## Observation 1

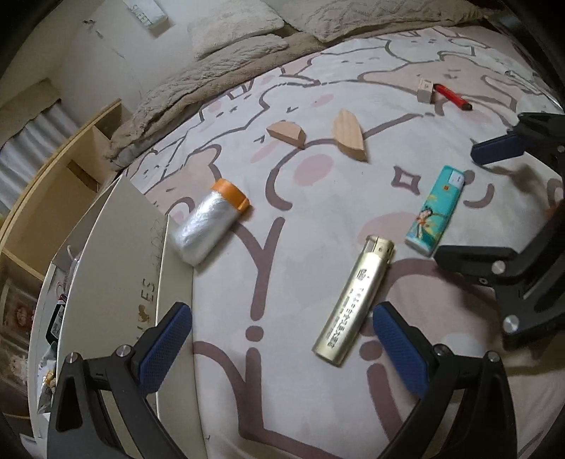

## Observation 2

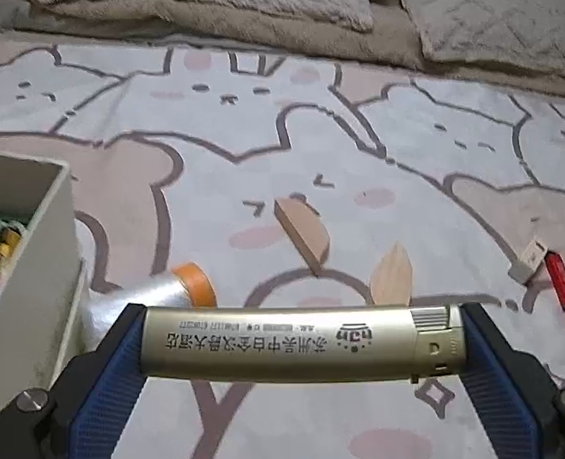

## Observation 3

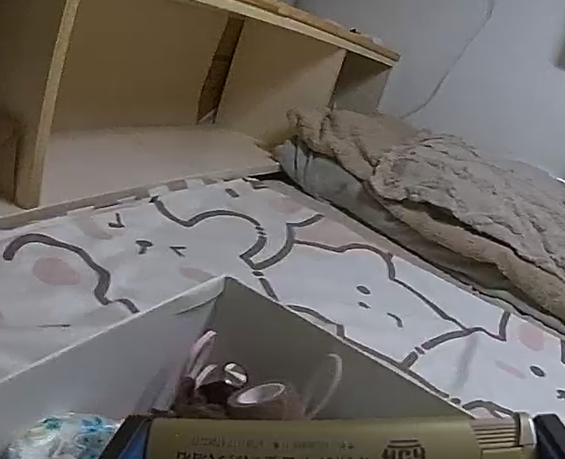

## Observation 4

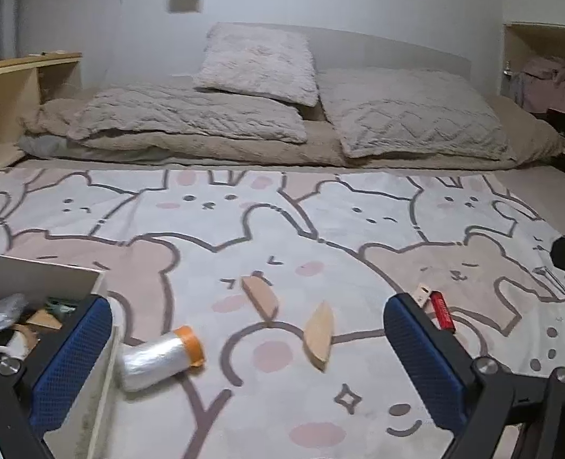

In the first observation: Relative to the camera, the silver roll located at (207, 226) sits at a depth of 19.5 centimetres.
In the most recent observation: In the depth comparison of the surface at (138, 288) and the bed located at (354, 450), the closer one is the bed located at (354, 450).
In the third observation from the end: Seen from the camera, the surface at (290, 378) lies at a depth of 10.6 centimetres.
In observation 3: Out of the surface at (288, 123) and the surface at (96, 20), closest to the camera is the surface at (96, 20).
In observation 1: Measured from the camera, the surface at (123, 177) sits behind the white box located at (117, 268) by 3.4 centimetres.
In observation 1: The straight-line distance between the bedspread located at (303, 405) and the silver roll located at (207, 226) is 16.7 centimetres.
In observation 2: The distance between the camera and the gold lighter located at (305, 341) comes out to 10.6 centimetres.
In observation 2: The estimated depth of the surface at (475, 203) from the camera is 44.1 centimetres.
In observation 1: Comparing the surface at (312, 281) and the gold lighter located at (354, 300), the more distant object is the surface at (312, 281).
